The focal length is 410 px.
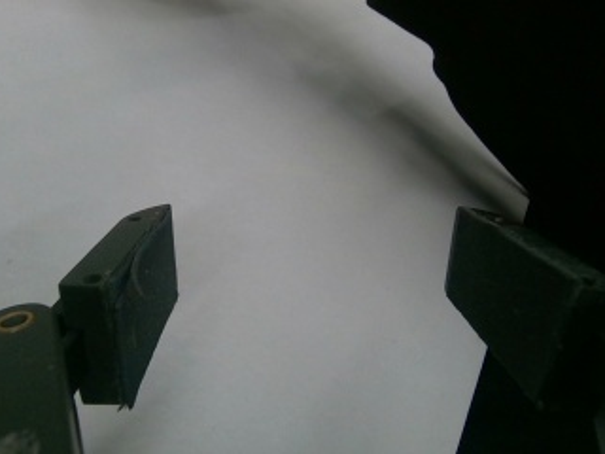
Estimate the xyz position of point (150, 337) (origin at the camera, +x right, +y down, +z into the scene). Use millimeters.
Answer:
(-32, 23, 84)

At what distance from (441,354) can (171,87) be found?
0.684ft

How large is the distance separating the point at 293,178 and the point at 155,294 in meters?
0.16

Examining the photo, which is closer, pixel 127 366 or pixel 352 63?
pixel 127 366

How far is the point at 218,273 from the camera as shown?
17.9 centimetres

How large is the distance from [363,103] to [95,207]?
229 millimetres

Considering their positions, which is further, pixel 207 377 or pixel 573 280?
pixel 207 377

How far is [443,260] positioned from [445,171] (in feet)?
0.31

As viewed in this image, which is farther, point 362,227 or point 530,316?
point 362,227

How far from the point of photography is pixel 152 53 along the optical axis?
0.749 feet

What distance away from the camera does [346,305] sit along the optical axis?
20.9 centimetres

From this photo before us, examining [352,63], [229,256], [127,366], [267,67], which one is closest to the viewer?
[127,366]

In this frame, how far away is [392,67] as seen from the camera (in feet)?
1.27

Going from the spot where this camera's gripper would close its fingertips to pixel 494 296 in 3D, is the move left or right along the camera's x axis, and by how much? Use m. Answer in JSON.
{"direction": "right", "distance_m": 0.040}

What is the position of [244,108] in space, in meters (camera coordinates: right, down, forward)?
(-0.035, -0.071, 0.247)

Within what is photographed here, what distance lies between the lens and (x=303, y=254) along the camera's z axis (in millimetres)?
212

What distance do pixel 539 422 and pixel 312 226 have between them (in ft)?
0.53

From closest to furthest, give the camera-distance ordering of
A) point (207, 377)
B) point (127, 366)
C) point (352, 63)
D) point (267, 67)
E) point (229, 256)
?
point (127, 366) < point (207, 377) < point (229, 256) < point (267, 67) < point (352, 63)

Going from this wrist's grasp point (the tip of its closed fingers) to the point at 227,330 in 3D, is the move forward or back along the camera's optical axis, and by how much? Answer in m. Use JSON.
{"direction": "forward", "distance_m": 0.056}

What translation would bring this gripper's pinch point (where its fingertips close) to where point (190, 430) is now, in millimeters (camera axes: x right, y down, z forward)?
(-40, 69, 28)

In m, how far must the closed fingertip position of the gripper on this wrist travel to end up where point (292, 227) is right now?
0.10

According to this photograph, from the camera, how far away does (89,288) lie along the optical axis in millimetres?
64

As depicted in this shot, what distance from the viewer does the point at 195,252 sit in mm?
178

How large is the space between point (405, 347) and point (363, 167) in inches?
4.77

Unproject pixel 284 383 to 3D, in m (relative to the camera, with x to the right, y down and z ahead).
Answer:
(-0.008, 0.065, 0.169)

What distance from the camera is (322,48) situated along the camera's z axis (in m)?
0.34

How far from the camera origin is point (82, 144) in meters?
0.17
